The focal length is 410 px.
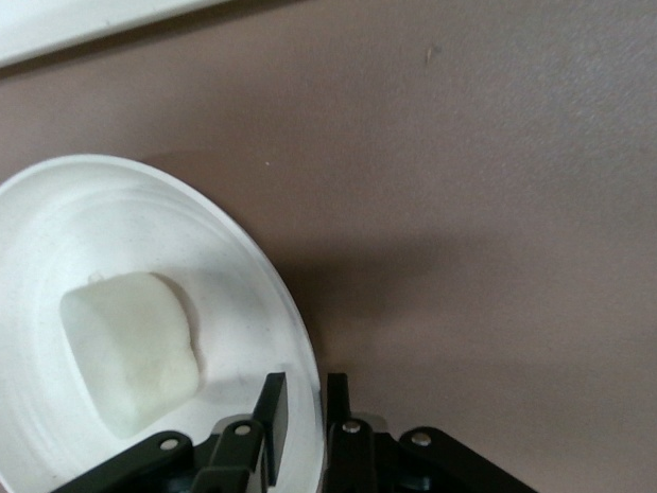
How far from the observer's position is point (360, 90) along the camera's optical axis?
0.149 m

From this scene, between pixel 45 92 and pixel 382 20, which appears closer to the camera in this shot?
pixel 382 20

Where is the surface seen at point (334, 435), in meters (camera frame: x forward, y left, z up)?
(0.115, -0.002, -0.053)

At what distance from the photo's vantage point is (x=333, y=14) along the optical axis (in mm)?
148

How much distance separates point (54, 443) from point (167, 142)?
17.1 cm

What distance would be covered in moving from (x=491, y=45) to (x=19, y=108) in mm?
215

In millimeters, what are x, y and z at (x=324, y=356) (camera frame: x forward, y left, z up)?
(170, 2, -46)

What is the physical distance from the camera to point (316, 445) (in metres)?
0.151

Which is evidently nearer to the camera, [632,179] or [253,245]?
[632,179]

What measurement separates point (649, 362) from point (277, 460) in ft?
0.419

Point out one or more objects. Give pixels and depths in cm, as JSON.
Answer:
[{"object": "plate", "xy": [54, 221], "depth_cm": 18.5}, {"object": "bun", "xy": [130, 350], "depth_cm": 15.9}, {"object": "tray", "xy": [66, 23], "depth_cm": 17.9}]

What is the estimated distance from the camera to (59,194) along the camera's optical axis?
0.574 ft

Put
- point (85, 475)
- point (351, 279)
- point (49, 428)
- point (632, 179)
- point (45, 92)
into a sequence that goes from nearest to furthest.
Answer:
point (85, 475)
point (632, 179)
point (351, 279)
point (45, 92)
point (49, 428)

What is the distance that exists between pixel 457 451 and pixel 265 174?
118 mm

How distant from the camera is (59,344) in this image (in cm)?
20.8

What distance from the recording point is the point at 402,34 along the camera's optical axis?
5.58 inches

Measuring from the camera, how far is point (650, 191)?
12.6cm

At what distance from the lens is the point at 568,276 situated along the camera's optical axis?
0.451ft
